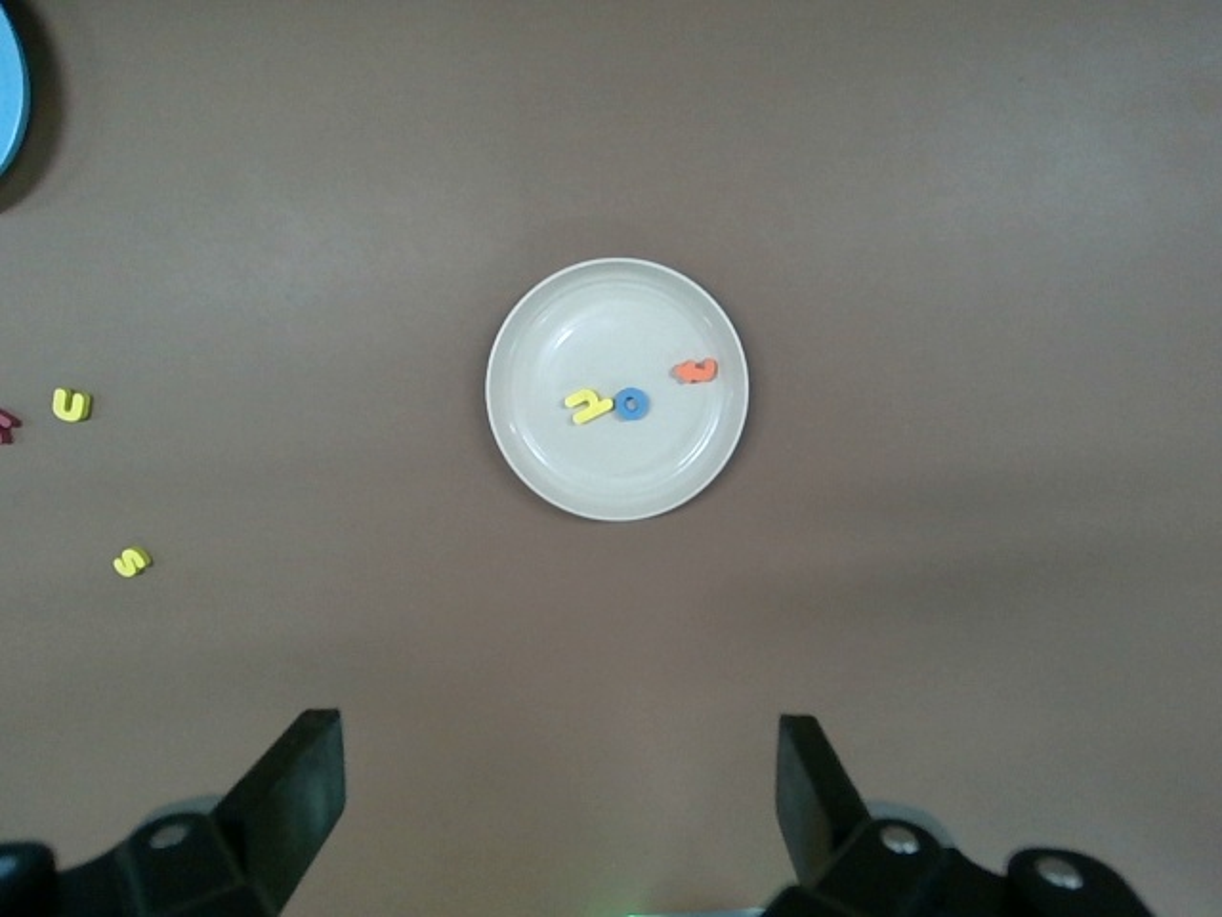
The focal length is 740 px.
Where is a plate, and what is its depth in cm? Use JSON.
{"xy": [608, 325], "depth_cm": 56.8}
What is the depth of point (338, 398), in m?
0.587
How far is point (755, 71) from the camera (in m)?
0.540
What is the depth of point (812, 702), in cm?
62.5
